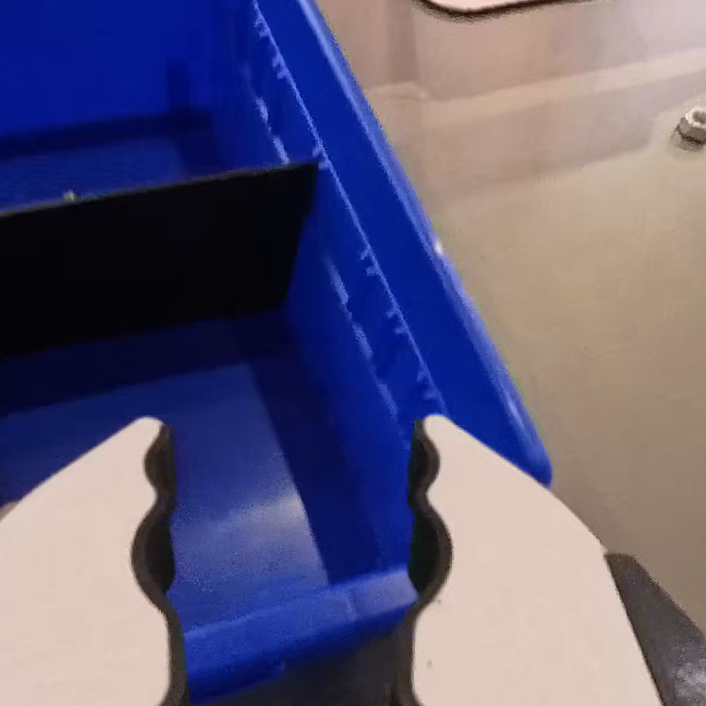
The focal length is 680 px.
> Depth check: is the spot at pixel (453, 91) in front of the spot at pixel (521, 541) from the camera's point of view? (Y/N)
N
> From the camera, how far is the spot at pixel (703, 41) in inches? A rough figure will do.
The range from the camera to the spot at pixel (703, 41) is 18 inches.
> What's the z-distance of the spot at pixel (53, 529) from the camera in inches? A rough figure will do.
By my estimate, the spot at pixel (53, 529) is 4 inches from the camera.
